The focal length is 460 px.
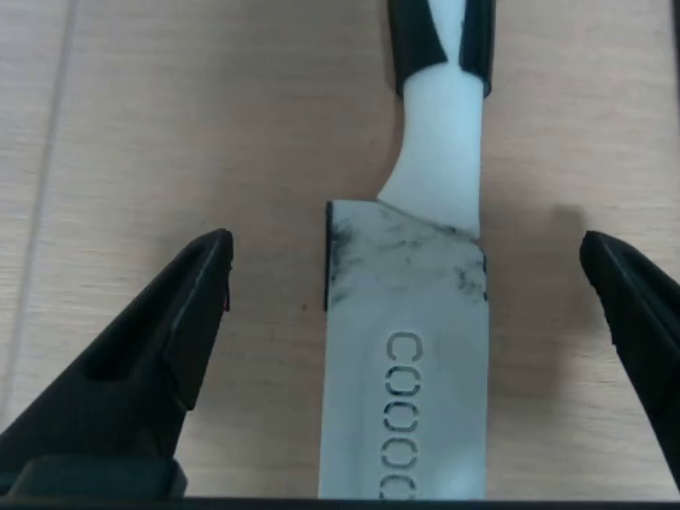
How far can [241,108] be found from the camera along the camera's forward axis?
14.5cm

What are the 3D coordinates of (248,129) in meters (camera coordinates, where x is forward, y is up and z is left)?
(0.144, 0.038, 0.028)

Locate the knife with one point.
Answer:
[407, 354]

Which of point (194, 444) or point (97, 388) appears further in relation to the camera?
point (194, 444)

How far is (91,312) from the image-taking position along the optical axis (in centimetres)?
14.2

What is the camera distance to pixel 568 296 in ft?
0.437

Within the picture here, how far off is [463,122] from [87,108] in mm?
115

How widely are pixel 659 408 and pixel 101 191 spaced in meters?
0.155

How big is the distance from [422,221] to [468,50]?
5.3cm

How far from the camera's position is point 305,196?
14.1cm

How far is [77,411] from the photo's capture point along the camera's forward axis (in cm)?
7.2

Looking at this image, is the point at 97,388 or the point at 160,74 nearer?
the point at 97,388

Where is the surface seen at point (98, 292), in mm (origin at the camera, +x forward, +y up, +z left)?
(143, -11, 71)

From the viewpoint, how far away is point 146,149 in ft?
0.479

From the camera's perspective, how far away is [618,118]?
0.136 m

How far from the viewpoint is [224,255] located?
12.0cm

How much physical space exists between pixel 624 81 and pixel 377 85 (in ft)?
0.252
